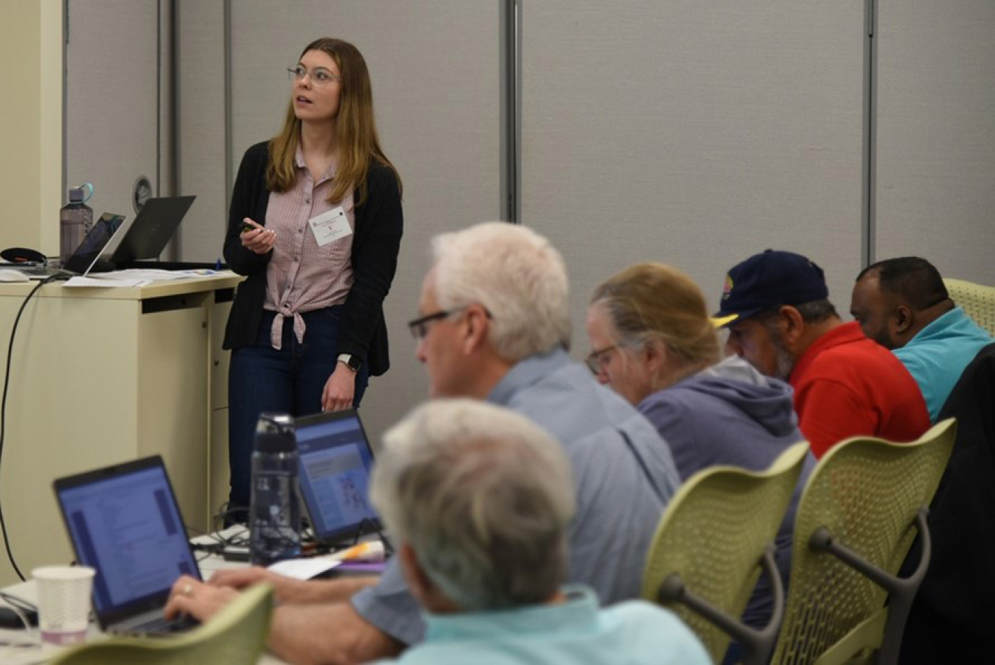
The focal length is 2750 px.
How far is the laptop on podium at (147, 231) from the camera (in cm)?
864.8
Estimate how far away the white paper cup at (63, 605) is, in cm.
409.8
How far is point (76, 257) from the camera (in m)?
8.16
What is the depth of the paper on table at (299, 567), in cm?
497.7
